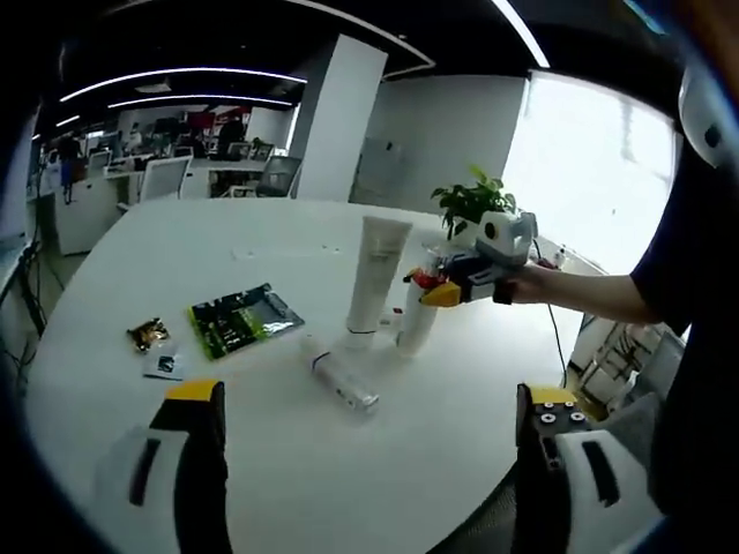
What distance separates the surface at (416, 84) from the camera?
2.726 m, roughly.
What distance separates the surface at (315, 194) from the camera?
2.835 m, roughly.
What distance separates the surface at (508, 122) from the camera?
1.929 m, roughly.
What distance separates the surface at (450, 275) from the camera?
0.310 m, roughly.
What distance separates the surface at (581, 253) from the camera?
1.628 m, roughly.
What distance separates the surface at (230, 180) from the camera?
2.065 m, roughly.
